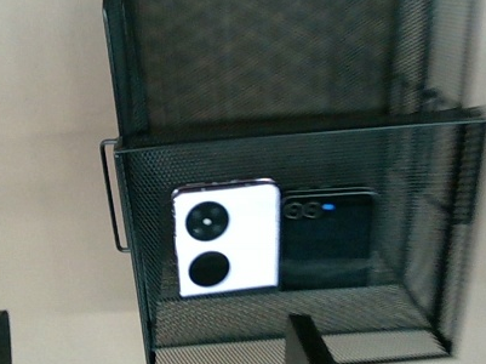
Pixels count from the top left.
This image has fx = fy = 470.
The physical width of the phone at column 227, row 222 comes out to 75 mm.
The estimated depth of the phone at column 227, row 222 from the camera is 335 mm.
